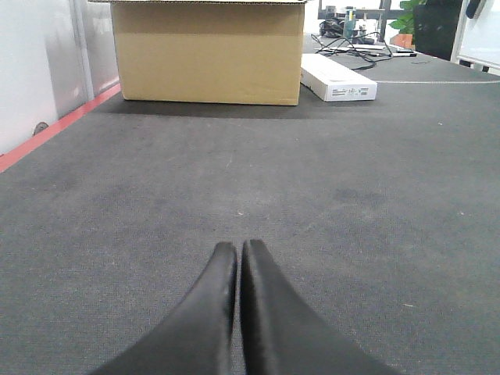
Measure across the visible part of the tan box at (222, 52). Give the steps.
Actual size ≈ 44.9 cm
Opposite edges: (116, 52), (301, 52)
Size in the image = 301 − 116 = 185 px
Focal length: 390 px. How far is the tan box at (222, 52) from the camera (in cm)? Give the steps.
Depth = focal length × actual size ÷ size in the image = 390 × 44.9 ÷ 185 = 94.7 cm
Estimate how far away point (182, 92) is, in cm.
98.7
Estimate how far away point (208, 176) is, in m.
0.587
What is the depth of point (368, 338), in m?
0.308
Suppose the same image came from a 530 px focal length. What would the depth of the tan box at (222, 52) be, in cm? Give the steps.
Depth = focal length × actual size ÷ size in the image = 530 × 44.9 ÷ 185 = 128.6 cm
